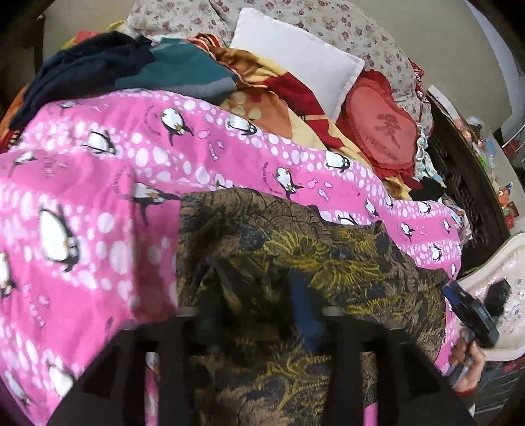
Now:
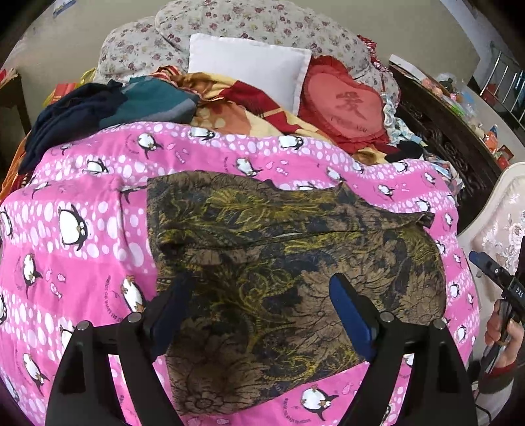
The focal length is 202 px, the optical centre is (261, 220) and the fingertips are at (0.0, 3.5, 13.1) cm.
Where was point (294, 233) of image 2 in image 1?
[354, 298]
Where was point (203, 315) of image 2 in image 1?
[245, 385]
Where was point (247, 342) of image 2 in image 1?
[280, 401]
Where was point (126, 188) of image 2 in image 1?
[142, 193]
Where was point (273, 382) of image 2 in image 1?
out of view
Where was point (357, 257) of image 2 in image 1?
[394, 319]
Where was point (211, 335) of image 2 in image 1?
[248, 400]
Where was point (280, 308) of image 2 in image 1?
[320, 371]
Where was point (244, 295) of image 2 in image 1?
[291, 363]
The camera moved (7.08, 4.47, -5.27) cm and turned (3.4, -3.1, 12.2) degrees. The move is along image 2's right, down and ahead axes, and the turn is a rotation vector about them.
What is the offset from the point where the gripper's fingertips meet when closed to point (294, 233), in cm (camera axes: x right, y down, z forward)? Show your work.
Same point in image 1: (354, 298)
Lens distortion: too large to triangulate
Depth ≈ 19.4 cm
Right of the camera = (x - centre x) × depth / focal length = (294 - 261) × 19.4 / 202 = 3.2 cm
Down from the camera = (y - centre y) × depth / focal length = (233 - 220) × 19.4 / 202 = 1.2 cm
Offset = (right, down, depth) - fingertips = (3.2, 1.2, 19.4) - (0.0, 3.5, 13.1) = (3.2, -2.3, 6.3) cm
Between the fingers? no
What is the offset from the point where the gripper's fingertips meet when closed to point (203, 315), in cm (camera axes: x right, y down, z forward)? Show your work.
Same point in image 1: (245, 385)
Lens distortion: too large to triangulate
Depth ≈ 15.6 cm
Right of the camera ≈ -4.9 cm
Down from the camera ≈ 8.2 cm
Offset = (right, down, depth) - fingertips = (-4.9, 8.2, 15.6) - (0.0, 3.5, 13.1) = (-4.9, 4.7, 2.5) cm
Between the fingers? no
